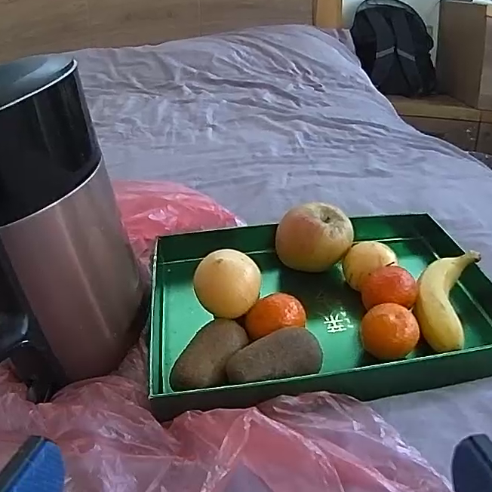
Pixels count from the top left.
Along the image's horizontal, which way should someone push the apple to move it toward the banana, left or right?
Right

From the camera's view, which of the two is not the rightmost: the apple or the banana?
The apple

